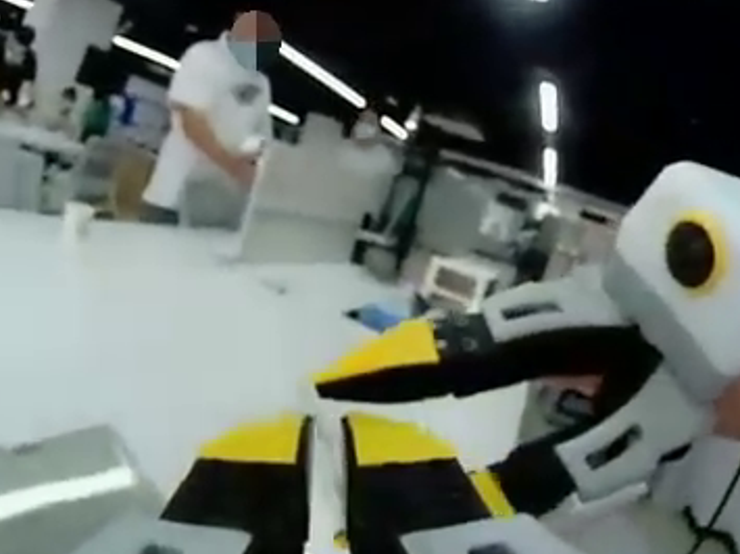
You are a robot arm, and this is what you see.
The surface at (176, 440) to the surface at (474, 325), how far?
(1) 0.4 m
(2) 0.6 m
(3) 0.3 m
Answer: 1
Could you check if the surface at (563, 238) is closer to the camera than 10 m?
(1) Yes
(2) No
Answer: 1
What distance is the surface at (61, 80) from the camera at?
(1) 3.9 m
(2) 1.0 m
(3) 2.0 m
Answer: 1
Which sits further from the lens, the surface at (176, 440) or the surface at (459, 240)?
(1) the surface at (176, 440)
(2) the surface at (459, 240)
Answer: 2
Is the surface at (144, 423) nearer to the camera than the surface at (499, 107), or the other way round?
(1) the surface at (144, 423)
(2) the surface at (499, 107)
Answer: 1
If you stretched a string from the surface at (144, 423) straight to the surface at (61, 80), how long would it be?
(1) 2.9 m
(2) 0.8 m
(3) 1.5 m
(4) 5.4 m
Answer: 4
